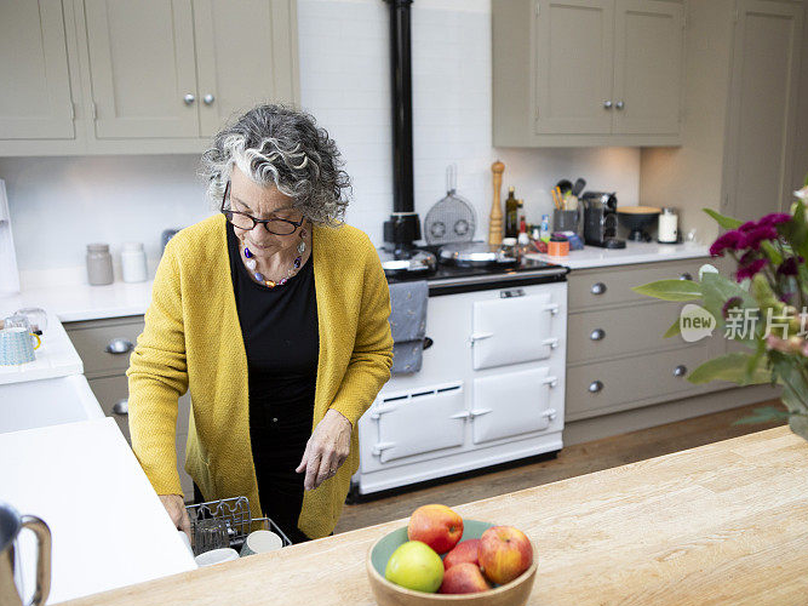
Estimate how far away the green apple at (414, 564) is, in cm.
94.8
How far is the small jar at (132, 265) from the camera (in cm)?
338.7
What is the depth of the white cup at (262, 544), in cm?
143.8
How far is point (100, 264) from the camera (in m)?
3.344
